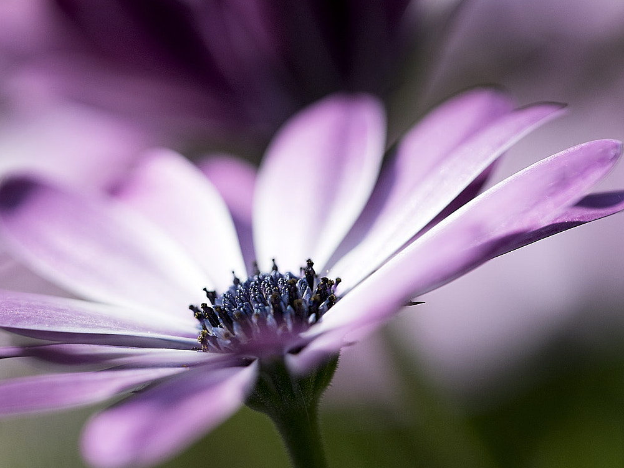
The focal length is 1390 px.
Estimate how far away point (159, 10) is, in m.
0.15
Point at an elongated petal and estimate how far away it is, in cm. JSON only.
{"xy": [70, 354], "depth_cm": 10.0}
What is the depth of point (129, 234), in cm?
12.0
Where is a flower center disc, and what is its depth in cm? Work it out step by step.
Position in the image: (264, 311)
Edges: (198, 334), (338, 283)
Apparent size = √((338 − 198)² + (334 − 283)²) = 149 px
Actual size ≈ 1.3 cm
Depth = focal length × actual size / apparent size = 1390 × 1.3 / 149 = 12.1 cm
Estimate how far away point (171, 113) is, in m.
0.15
